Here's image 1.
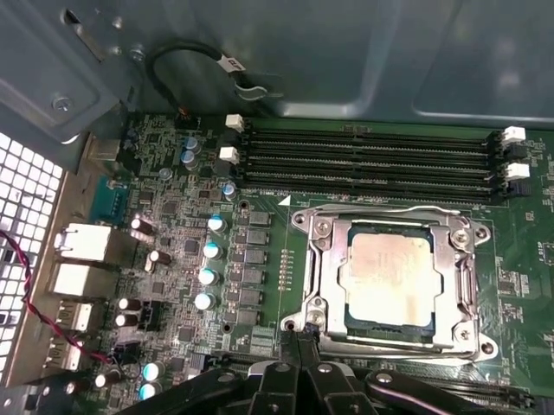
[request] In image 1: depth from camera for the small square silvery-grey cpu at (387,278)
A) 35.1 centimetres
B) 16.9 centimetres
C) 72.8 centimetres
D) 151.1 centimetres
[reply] B) 16.9 centimetres
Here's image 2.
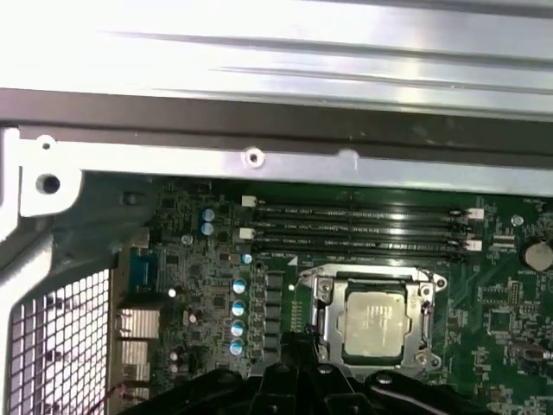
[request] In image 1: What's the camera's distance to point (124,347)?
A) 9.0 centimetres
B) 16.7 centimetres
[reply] B) 16.7 centimetres
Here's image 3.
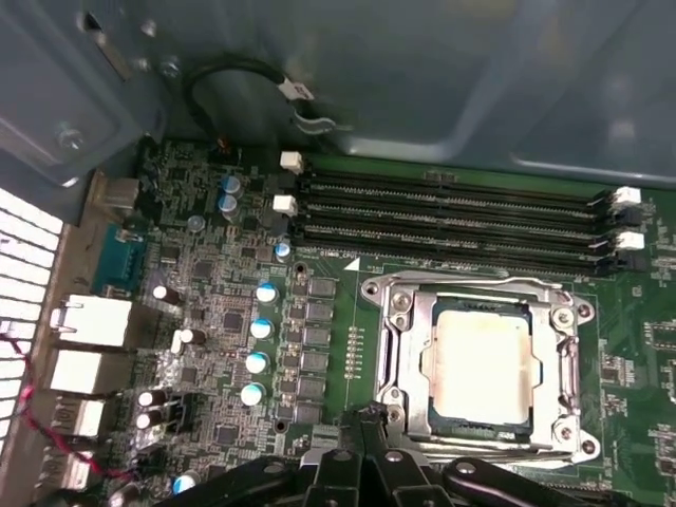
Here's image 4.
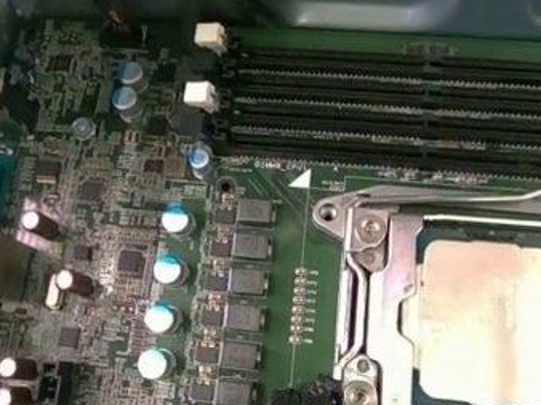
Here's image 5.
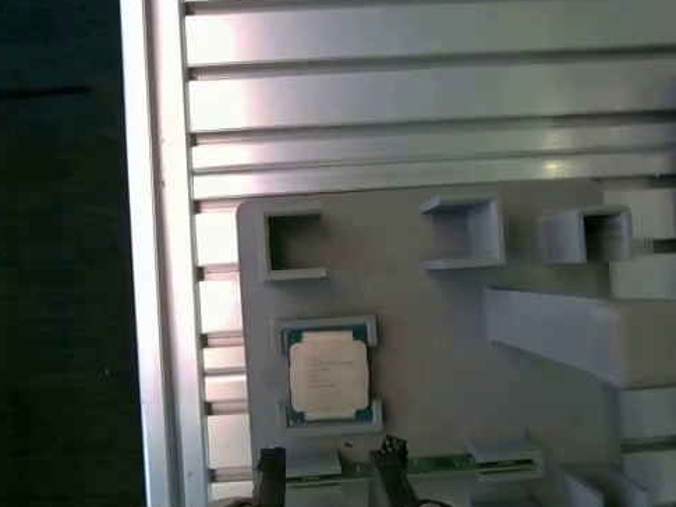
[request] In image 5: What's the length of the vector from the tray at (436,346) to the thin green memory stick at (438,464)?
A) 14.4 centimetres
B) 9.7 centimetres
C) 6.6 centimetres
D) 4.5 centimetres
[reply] C) 6.6 centimetres
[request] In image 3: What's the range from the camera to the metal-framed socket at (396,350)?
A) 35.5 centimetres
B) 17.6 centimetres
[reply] B) 17.6 centimetres
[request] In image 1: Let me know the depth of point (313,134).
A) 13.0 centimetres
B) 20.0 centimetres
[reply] B) 20.0 centimetres
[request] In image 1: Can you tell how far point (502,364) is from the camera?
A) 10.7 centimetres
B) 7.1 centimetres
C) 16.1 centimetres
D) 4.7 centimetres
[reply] C) 16.1 centimetres
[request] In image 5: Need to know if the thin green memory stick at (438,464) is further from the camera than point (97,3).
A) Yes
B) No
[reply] B) No
